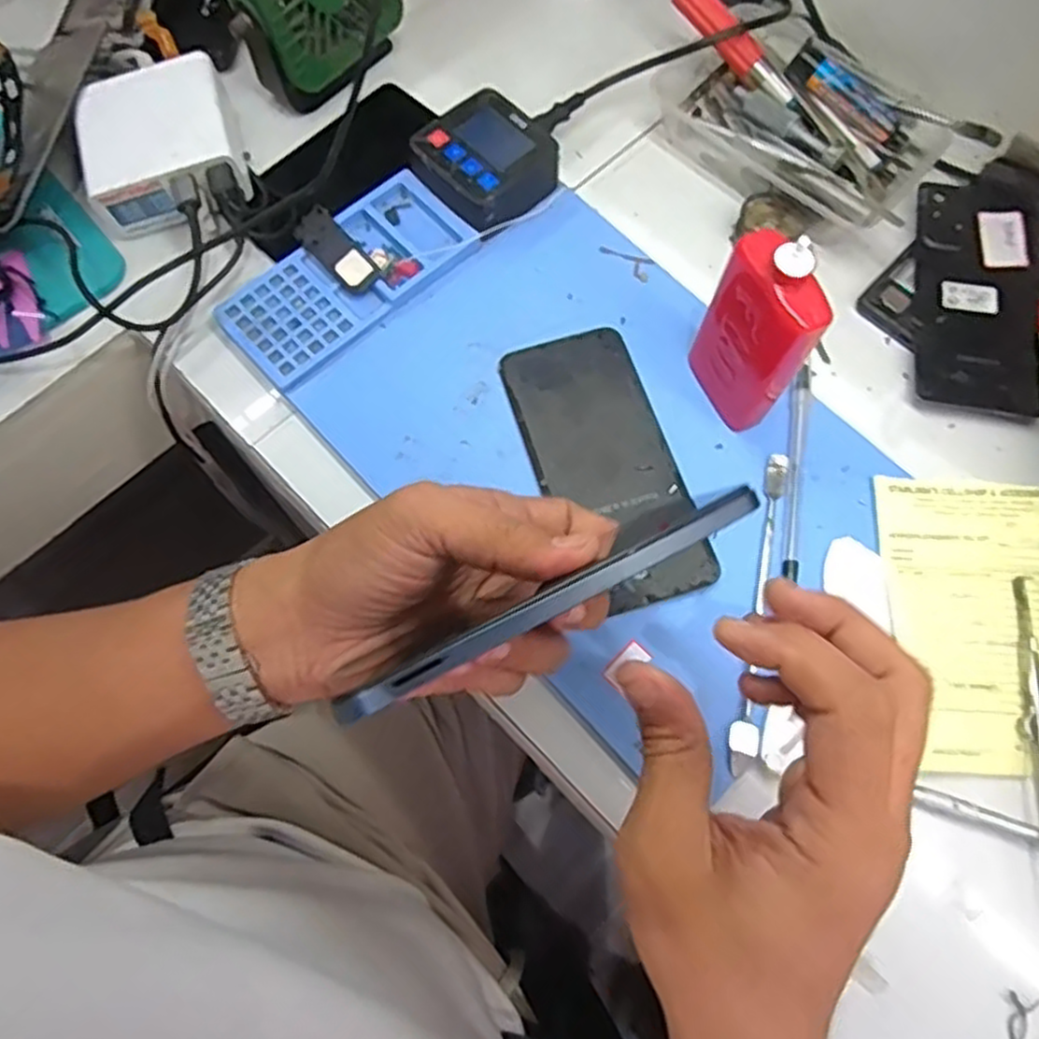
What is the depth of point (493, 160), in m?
0.433
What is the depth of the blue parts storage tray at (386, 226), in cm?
43.5
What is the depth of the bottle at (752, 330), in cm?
36.9
